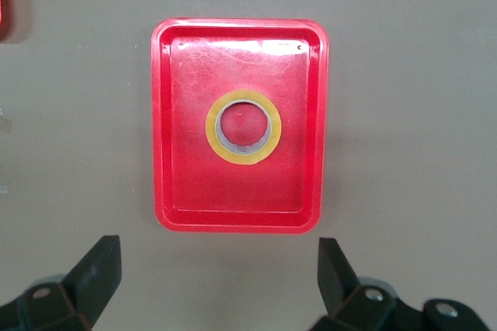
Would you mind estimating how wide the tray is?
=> Around 10.4 inches across.
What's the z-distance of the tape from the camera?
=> Estimated at 21.5 inches.
